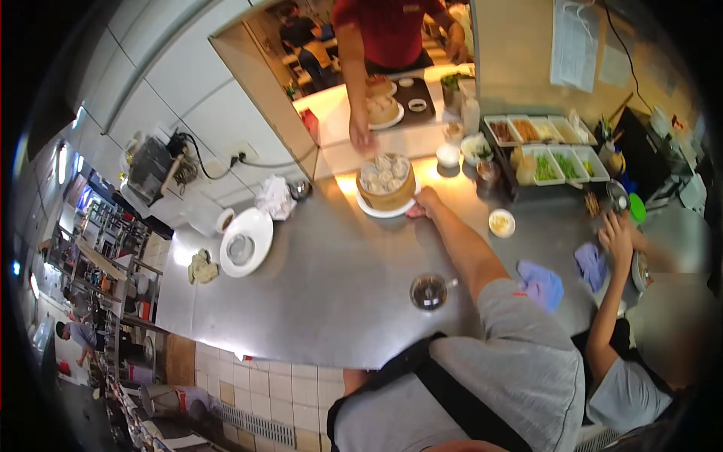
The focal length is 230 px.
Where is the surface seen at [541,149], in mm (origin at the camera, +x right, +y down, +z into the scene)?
(529, -271, 521)

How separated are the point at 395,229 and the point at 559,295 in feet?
1.547

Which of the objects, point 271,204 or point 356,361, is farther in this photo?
point 271,204

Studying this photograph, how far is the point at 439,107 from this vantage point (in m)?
0.826

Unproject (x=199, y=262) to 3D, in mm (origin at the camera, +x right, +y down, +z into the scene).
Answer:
(-716, 100, 780)

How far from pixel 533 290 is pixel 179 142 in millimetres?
1072

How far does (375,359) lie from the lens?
21.11 inches

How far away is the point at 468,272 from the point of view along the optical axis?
38.8 centimetres

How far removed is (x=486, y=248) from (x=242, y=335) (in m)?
0.744

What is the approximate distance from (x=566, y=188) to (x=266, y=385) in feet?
6.725

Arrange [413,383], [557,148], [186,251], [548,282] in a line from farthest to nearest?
[186,251]
[557,148]
[548,282]
[413,383]

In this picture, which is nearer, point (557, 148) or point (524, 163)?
point (524, 163)

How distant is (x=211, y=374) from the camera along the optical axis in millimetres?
1500

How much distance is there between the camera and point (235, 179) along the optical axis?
743 mm

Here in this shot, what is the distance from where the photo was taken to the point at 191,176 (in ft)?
2.121

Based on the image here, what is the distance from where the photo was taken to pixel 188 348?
162.0cm

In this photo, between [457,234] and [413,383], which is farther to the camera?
[457,234]

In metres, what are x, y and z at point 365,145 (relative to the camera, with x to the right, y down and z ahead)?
(-0.012, -0.294, 0.695)

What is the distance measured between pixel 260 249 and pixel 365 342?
440mm

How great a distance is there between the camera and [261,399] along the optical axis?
1.293 m

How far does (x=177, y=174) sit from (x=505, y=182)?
111.9 cm

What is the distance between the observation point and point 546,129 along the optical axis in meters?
0.547

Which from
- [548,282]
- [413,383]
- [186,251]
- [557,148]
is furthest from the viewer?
[186,251]
